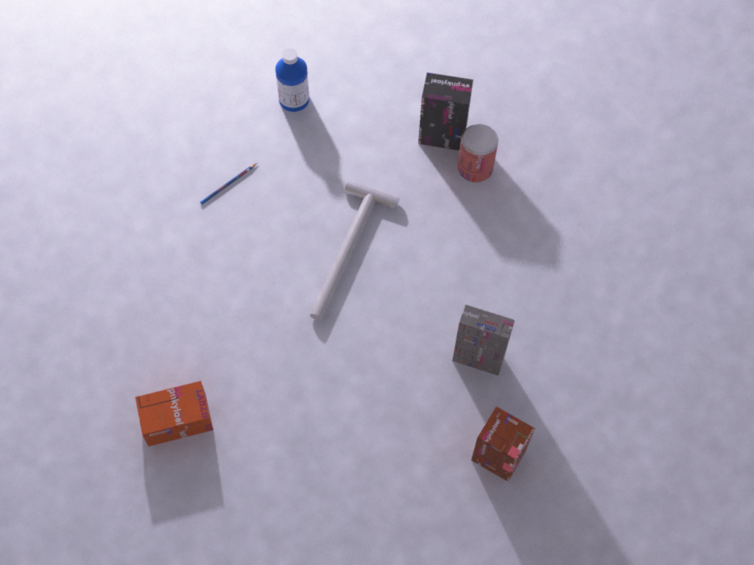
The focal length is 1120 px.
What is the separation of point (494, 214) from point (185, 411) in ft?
2.416

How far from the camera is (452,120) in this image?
2.239 m

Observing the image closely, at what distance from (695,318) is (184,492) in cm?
102.0

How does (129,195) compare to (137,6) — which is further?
(137,6)

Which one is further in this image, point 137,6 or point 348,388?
point 137,6

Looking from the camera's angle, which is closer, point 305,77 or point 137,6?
point 305,77

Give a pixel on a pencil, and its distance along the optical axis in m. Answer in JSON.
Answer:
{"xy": [227, 184], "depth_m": 2.279}

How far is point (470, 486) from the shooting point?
6.575ft

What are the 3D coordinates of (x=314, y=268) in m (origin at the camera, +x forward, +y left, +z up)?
(2.202, 0.124, 0.028)

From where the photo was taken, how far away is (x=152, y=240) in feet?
7.305

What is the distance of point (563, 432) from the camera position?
205.2cm

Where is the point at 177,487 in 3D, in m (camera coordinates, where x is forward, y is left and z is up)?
(1.998, 0.358, -0.367)

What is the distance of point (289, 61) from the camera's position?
2.248 metres

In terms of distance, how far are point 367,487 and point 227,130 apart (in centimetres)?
82.5

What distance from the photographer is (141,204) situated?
2.263m

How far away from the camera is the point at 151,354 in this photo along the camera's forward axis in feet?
6.937

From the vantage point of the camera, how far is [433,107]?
2214mm

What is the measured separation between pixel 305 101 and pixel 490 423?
0.836 meters
